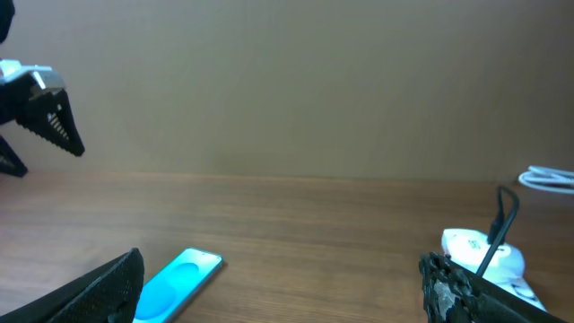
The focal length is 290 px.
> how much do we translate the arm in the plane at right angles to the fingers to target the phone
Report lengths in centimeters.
Left: 13.8 centimeters and down: 21.9 centimeters
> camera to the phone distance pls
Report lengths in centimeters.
35.5 centimeters
